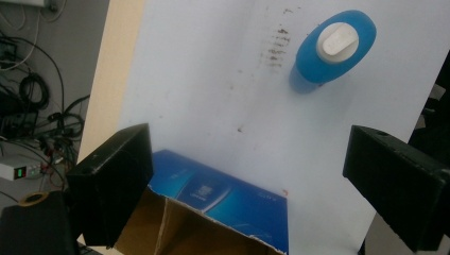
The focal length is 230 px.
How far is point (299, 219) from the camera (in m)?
0.402
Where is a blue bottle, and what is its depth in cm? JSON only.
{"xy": [336, 45], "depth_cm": 19.0}
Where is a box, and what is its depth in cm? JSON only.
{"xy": [204, 214], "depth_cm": 27.2}
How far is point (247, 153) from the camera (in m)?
0.414
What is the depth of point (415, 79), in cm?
34.5
